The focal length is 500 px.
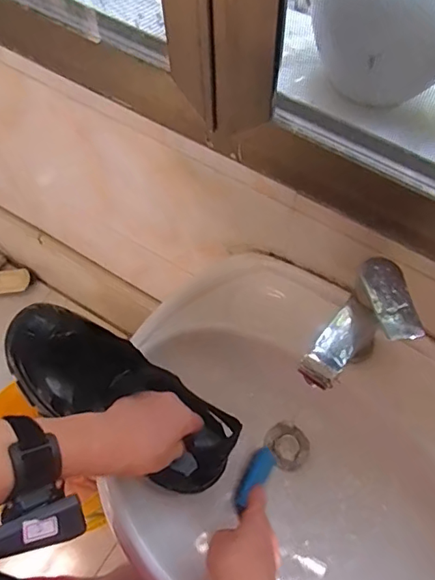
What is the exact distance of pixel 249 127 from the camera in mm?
498

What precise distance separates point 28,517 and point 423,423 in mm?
441

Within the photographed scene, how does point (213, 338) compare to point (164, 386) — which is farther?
point (213, 338)

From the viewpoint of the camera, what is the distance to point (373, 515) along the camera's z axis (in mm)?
573

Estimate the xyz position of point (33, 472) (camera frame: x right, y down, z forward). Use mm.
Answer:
(-138, 138, 381)

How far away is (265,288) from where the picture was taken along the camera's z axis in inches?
24.64

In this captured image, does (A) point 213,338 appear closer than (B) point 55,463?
No

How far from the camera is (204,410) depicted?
53.6 centimetres

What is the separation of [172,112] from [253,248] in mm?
211

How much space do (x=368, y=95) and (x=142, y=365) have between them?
14.82 inches

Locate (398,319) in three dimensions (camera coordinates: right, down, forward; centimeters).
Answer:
(16.0, 2.6, 42.5)

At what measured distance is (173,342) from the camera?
0.614 m

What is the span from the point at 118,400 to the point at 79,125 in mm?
408

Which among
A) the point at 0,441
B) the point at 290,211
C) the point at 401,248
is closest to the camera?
the point at 0,441

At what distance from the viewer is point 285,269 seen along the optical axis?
25.11 inches

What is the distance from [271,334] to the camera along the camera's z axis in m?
0.605

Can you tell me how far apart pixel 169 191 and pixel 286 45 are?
0.251 metres

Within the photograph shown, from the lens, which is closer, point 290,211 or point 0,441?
point 0,441

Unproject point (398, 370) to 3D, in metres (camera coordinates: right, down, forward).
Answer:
(0.229, 0.102, 0.609)

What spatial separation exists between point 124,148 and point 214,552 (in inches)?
20.34

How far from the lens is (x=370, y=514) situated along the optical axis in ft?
1.888

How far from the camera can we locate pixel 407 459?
0.579m

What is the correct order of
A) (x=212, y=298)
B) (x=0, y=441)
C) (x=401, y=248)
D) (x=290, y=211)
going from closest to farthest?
(x=0, y=441), (x=401, y=248), (x=290, y=211), (x=212, y=298)
